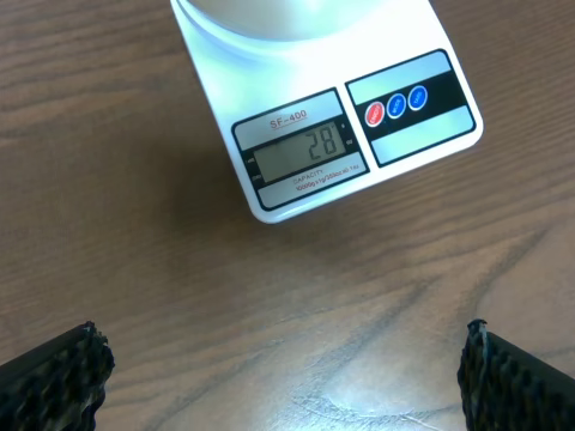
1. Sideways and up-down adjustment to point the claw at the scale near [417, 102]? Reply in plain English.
The planar move that aligns the end effector with the scale near [417, 102] is 8.0 centimeters right and 3.1 centimeters up.
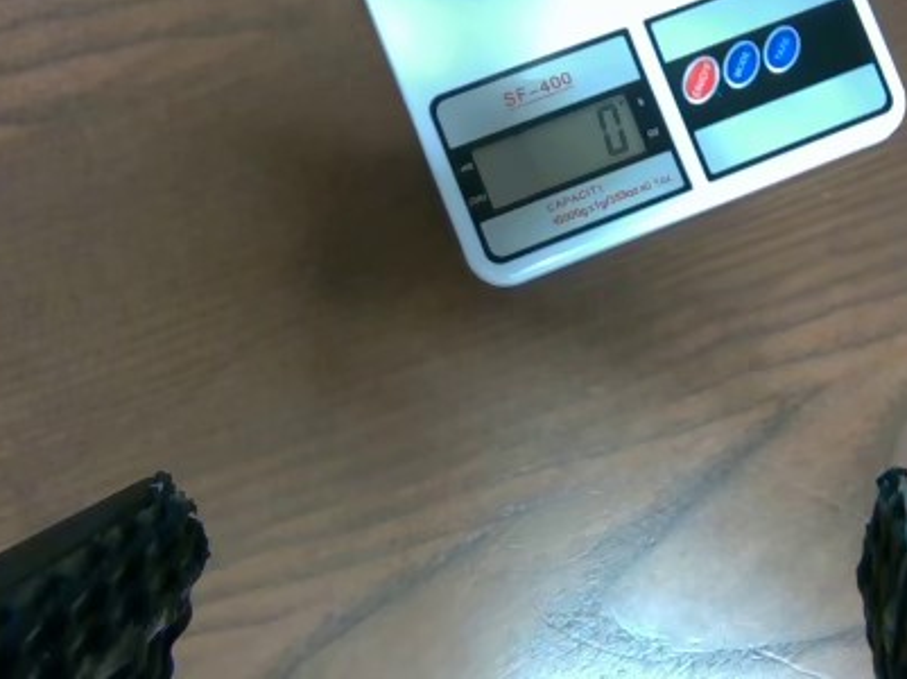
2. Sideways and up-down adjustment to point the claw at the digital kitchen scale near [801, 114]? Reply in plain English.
The planar move that aligns the end effector with the digital kitchen scale near [801, 114] is 8.5 centimeters right and 1.5 centimeters up.
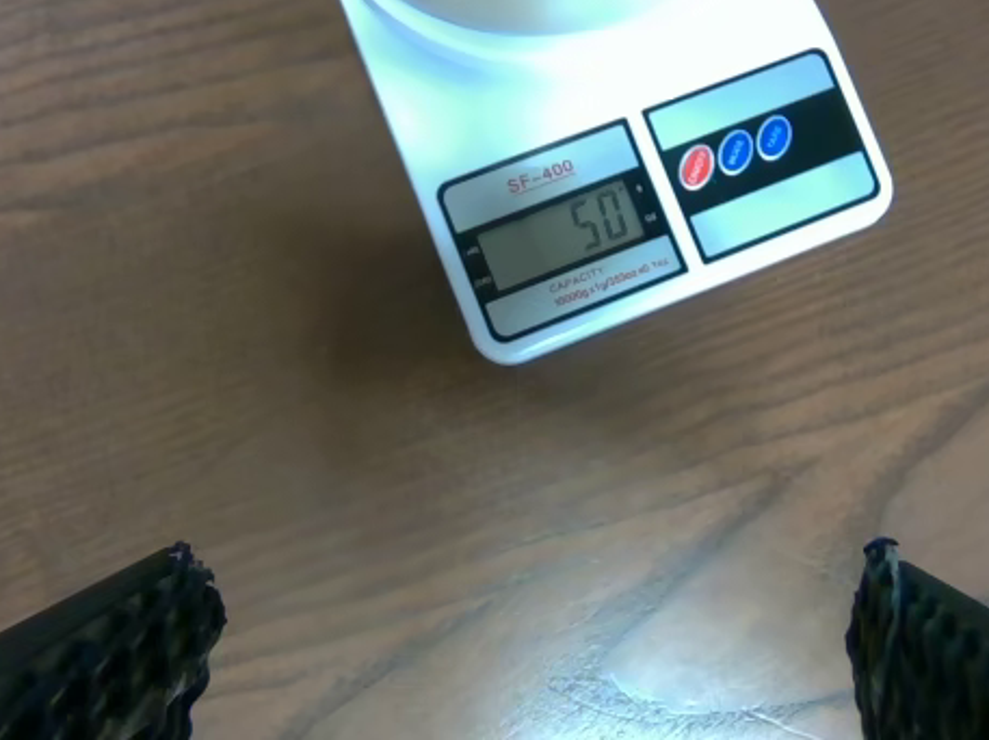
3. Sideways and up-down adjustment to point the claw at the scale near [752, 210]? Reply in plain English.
The planar move that aligns the end effector with the scale near [752, 210] is 7.2 centimeters right and 1.1 centimeters up.
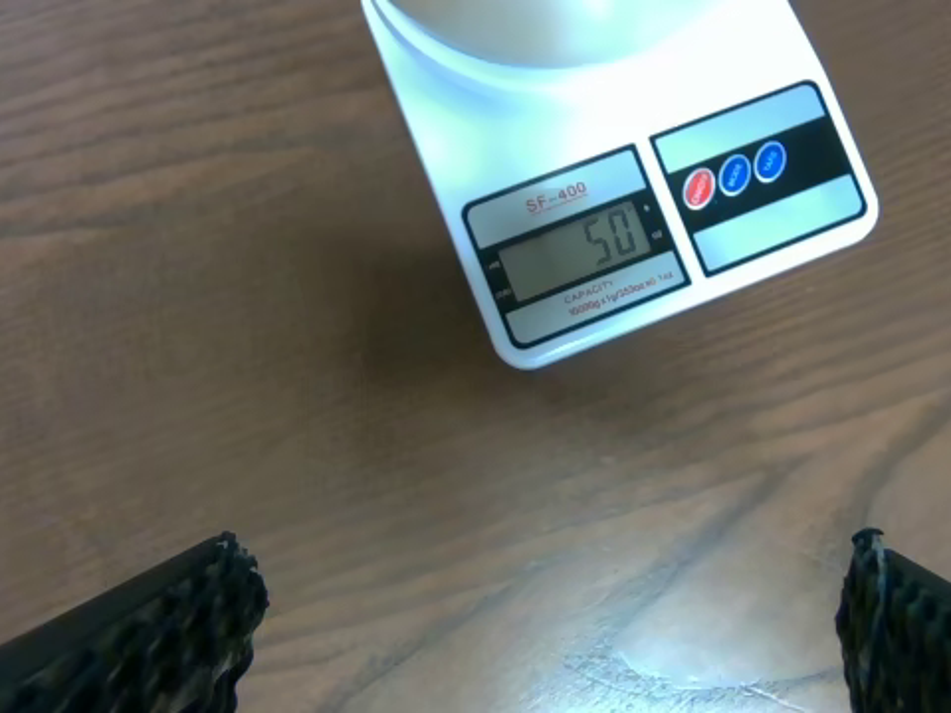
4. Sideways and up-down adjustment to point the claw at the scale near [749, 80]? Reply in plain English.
The planar move that aligns the end effector with the scale near [749, 80] is 7.4 centimeters right and 6.0 centimeters up.
